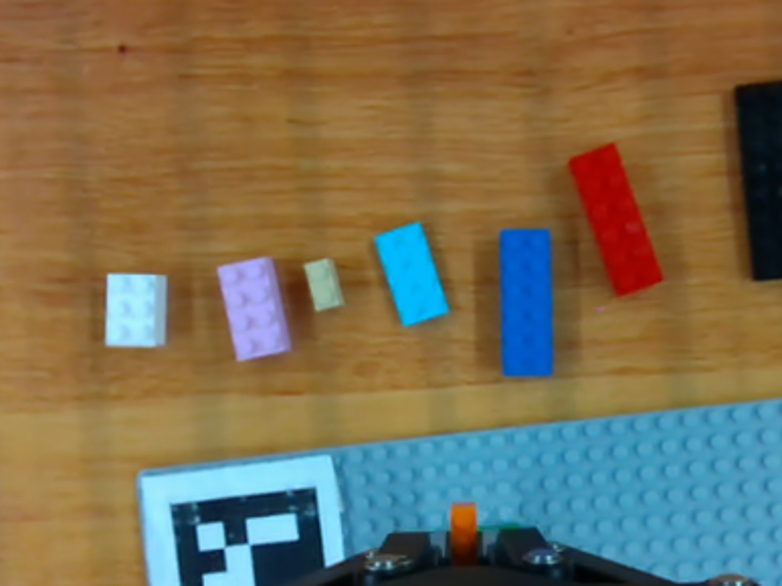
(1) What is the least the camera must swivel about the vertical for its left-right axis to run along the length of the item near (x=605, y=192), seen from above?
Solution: Around 71°.
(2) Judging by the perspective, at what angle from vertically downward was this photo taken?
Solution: Around 9°.
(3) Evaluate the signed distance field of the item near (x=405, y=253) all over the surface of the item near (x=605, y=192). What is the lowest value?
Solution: Around 2 inches.
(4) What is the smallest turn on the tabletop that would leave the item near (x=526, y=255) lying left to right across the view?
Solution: Around 90°.
